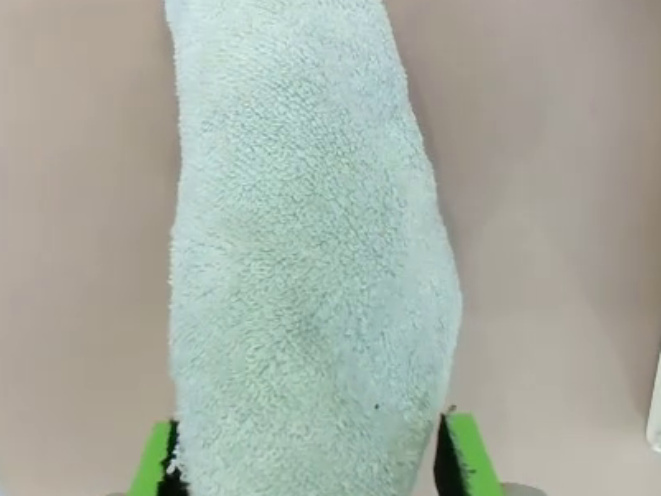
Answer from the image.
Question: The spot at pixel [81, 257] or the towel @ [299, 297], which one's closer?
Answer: The towel @ [299, 297]

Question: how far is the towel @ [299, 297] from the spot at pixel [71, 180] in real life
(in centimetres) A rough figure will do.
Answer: 18 centimetres

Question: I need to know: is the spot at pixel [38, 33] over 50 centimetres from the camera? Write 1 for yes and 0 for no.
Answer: 0

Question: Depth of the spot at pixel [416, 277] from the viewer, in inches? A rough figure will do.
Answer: 6 inches

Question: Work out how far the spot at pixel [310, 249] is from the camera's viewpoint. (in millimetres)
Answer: 143 millimetres

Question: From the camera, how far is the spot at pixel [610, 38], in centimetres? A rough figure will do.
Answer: 24 centimetres

